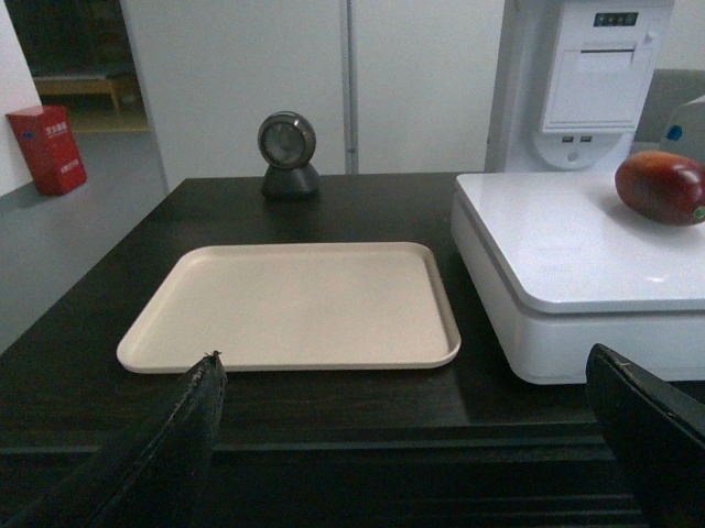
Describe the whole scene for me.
A dark table holds a flat cream tray, a round dark device on a stand, and a white scale-like machine with a reddish mango on top. Two dark gripper fingers reach in from the bottom of the view. Behind the table are pale wall panels, a grey floor and a red box with white markings off to the left.
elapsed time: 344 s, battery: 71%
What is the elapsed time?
The elapsed time is 344 s.
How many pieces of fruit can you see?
There is one piece of fruit.
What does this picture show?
It shows a robot gripper's view of a dark checkout-style table with an empty cream tray, a round dark scanner-like device and a mango resting on a white weighing machine.
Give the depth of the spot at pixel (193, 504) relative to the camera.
8.7 centimetres
